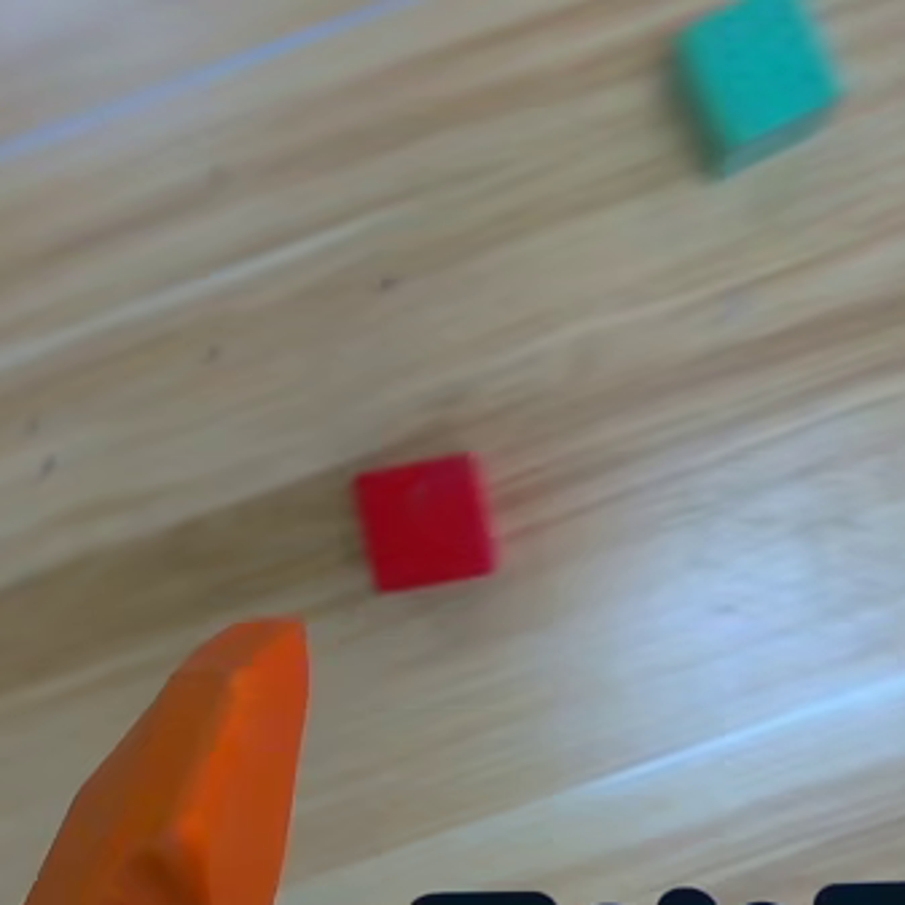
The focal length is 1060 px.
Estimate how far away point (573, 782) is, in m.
0.390
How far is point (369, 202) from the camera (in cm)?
37.1
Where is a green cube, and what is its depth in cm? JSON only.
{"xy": [758, 76], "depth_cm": 32.8}
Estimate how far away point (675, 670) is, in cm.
38.6
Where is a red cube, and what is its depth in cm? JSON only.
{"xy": [425, 511], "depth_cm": 34.0}
